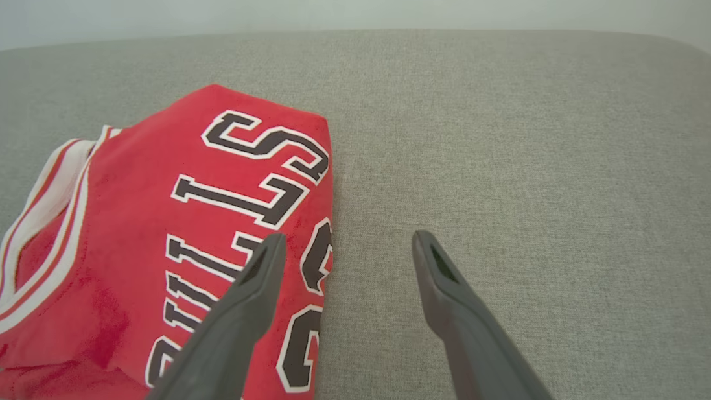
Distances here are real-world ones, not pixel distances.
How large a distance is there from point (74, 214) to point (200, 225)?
8.7 centimetres

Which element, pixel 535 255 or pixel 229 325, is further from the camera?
pixel 535 255

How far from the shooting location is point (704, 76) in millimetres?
297

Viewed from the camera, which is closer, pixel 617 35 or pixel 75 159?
pixel 75 159

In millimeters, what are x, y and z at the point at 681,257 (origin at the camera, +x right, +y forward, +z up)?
(206, 185, -36)

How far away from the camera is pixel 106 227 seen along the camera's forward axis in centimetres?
17.5

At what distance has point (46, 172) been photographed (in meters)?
0.208

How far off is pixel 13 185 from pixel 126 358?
0.206m

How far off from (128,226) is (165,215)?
2.7cm

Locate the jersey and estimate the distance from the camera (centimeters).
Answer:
[214,166], 16.1 centimeters

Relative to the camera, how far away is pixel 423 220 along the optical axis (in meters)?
0.208

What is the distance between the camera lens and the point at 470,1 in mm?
472

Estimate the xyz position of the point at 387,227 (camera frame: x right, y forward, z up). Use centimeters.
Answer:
(2.1, 20.7, -1.8)

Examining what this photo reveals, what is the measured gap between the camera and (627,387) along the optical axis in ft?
0.492

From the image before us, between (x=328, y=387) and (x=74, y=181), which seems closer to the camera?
(x=328, y=387)

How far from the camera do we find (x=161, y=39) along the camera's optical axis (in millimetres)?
383

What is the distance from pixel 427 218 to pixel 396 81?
14.6 cm

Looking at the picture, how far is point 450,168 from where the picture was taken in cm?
23.0
